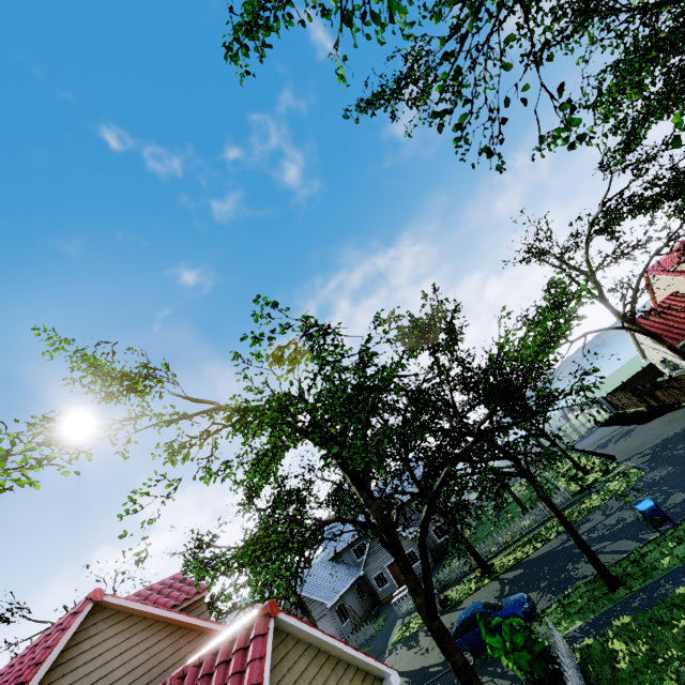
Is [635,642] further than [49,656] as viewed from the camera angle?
Yes

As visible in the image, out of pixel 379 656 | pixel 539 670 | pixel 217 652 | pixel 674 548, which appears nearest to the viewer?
pixel 217 652

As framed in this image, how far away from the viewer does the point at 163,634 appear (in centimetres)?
1060

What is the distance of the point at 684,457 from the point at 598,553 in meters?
8.18

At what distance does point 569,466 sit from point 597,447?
10.1ft

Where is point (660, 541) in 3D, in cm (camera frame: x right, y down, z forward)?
(1267, 790, 1362)

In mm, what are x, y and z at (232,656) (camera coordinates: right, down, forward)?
(-2370, 6786, 7398)

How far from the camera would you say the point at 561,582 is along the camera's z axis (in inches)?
628

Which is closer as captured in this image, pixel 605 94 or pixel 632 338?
pixel 605 94

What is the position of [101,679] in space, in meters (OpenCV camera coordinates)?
(-6.23, 8.68, 8.84)

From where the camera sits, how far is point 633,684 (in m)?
8.86

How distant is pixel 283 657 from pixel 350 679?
7.61ft

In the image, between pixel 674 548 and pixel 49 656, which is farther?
pixel 674 548

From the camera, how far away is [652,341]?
1241 inches

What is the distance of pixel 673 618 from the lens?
389 inches

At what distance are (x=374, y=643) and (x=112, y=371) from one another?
2869 cm

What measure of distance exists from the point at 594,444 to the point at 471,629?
27507 millimetres

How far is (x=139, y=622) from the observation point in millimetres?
10336

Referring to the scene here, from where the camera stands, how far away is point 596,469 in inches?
1059

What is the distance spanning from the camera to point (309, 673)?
7.79m

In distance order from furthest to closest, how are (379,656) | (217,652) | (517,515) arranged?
(517,515), (379,656), (217,652)

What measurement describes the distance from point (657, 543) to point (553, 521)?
10771 mm

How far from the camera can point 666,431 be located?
79.6ft
